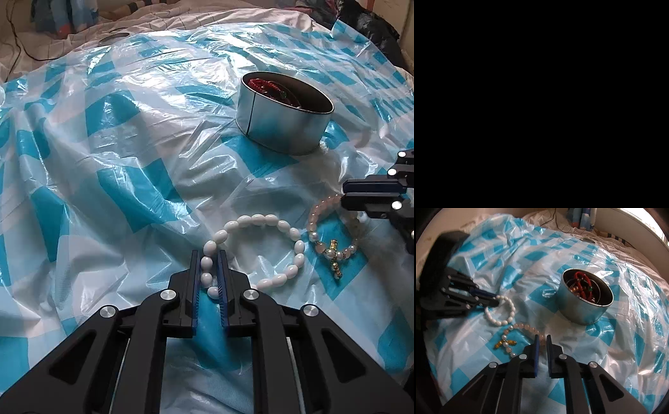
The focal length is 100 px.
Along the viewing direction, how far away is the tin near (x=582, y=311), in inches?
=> The tin near (x=582, y=311) sits about 5.2in away.
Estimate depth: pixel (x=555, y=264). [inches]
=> About 9.1in.
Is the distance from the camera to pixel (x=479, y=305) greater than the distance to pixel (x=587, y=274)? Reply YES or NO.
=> NO
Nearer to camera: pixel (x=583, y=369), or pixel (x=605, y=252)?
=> That's pixel (x=583, y=369).
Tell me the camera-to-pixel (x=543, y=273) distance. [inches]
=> I'd estimate 8.0in.
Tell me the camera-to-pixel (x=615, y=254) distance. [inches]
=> Looks like 15.5in.
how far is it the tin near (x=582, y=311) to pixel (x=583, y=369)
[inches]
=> 3.4in
